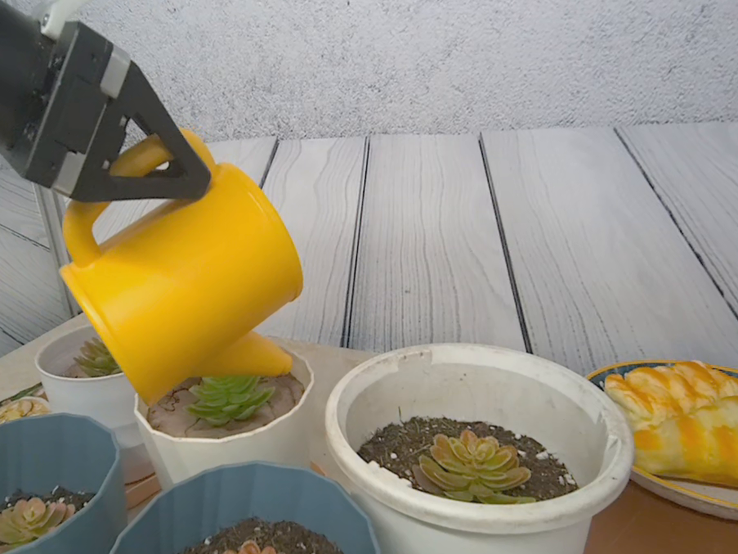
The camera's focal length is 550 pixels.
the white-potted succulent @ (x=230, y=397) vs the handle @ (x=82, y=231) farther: the white-potted succulent
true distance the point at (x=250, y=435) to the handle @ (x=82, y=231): 15.7 cm
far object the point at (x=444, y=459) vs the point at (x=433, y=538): the point at (x=444, y=459)
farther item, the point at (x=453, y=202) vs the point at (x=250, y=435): the point at (x=453, y=202)
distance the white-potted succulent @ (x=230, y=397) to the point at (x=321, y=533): 11.9 cm
